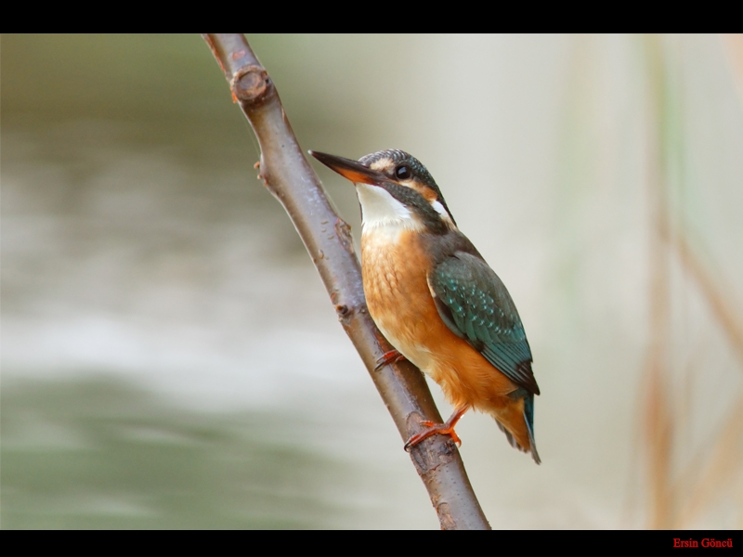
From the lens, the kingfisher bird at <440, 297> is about 37 cm away.
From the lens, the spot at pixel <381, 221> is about 38 cm away.
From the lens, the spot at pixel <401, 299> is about 36 cm away.
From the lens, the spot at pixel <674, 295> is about 36 cm away.
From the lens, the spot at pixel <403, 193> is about 36 cm away.
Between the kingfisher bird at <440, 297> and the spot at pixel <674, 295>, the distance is 8 cm.
